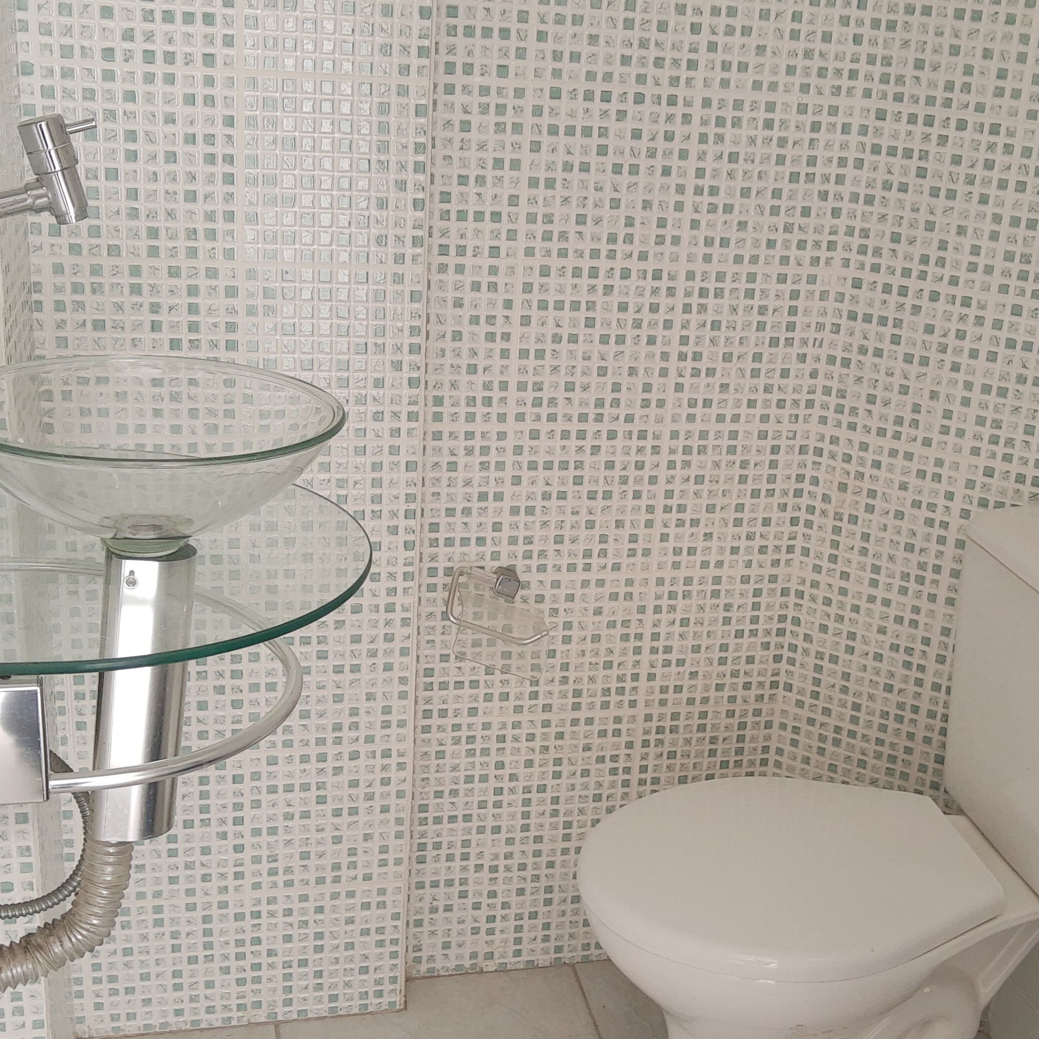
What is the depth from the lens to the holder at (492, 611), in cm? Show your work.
Edge pixels: (445, 589), (554, 625)
Real size across the line of sight ≈ 14.3 cm
Apparent size = √((554 − 445)² + (625 − 589)²) = 115 px
Focal length ≈ 1530 px
Depth = focal length × real size ÷ apparent size = 1530 × 14.3 ÷ 115 = 190.3 cm
